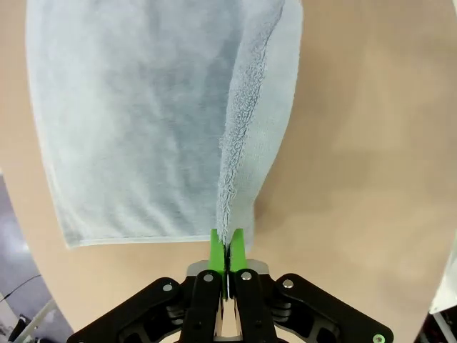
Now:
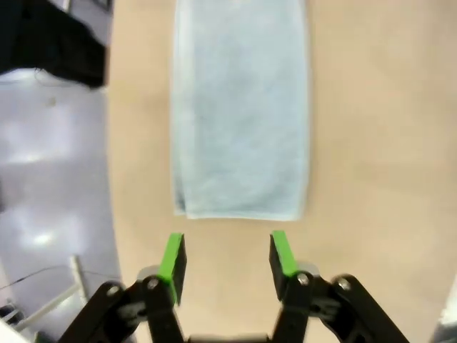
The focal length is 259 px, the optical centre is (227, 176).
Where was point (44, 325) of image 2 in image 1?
[44, 331]
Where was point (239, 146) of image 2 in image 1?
[108, 164]
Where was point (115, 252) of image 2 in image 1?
hidden
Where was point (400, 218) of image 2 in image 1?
[346, 234]
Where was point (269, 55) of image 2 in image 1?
[122, 35]
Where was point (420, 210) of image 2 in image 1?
[378, 221]
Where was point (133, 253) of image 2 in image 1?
[54, 282]
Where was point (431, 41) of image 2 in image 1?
out of view
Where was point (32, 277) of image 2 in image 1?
[22, 287]
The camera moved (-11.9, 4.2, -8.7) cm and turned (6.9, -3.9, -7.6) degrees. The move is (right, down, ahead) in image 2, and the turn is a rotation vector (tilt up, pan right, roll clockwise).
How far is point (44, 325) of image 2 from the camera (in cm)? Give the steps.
Same point in image 1: (44, 331)
Lens distortion: too large to triangulate
Estimated depth ≈ 203.0 cm
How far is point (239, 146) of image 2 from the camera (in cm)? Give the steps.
Same point in image 1: (108, 164)
Lens distortion: too large to triangulate
Estimated depth ≈ 33.9 cm
